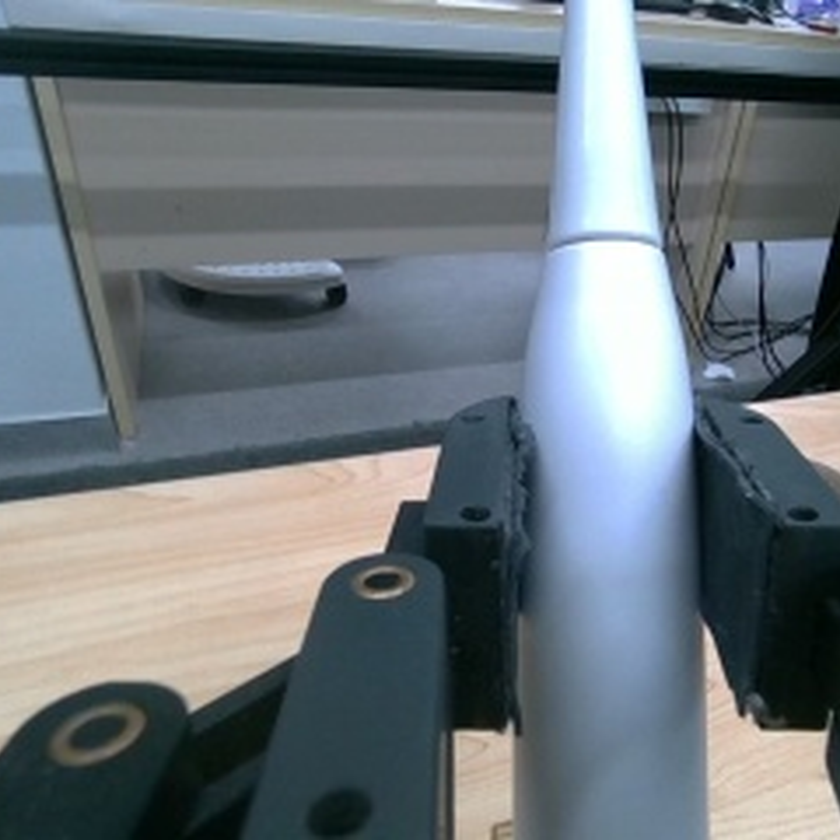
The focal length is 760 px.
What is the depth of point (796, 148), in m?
1.51
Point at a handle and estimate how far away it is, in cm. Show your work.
Position in the image: (607, 526)
Edge pixels: (526, 420), (691, 420)
Size in the image = 691 - 526 = 165 px
Real size ≈ 2.2 cm
Depth = focal length × real size / size in the image = 760 × 2.2 / 165 = 10.1 cm
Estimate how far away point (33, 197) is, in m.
1.05
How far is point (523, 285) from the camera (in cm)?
199.2
